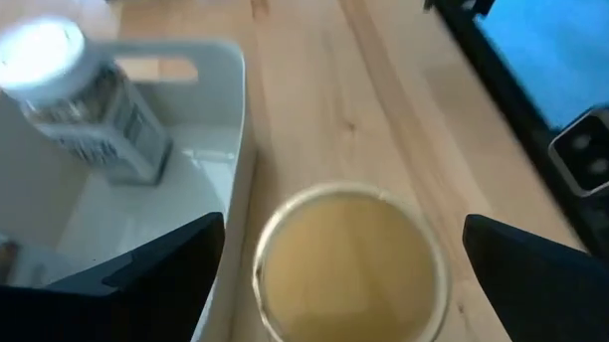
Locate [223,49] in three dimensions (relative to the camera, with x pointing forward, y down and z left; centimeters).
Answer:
(19.6, -7.4, 4.9)

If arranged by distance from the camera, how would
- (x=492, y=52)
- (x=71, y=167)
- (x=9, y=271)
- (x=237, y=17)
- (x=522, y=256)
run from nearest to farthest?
(x=522, y=256), (x=9, y=271), (x=71, y=167), (x=492, y=52), (x=237, y=17)

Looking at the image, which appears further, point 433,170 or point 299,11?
point 299,11

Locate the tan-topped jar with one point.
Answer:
(347, 263)

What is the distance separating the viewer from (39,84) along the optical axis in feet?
0.48

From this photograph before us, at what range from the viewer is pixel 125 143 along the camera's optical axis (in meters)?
0.19

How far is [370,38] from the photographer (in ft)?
1.03

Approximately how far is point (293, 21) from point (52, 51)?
0.759 ft

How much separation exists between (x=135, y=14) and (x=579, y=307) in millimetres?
424

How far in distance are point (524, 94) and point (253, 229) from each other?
243 mm

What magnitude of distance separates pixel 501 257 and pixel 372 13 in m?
0.31

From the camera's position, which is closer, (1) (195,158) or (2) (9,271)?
(2) (9,271)

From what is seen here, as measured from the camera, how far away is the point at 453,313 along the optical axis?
189mm

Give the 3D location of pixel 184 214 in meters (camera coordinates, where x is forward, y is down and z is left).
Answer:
(0.227, 0.031, 0.084)

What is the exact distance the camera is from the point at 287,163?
24.6cm

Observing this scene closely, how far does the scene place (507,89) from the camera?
10.53 inches

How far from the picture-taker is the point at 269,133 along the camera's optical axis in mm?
261

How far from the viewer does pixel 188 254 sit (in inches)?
3.23
